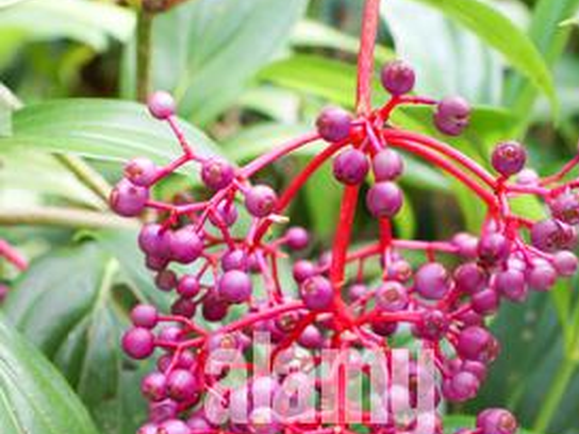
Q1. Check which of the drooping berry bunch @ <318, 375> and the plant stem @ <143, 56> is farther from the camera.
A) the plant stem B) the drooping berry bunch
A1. A)

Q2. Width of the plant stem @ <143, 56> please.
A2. 0.6 cm.

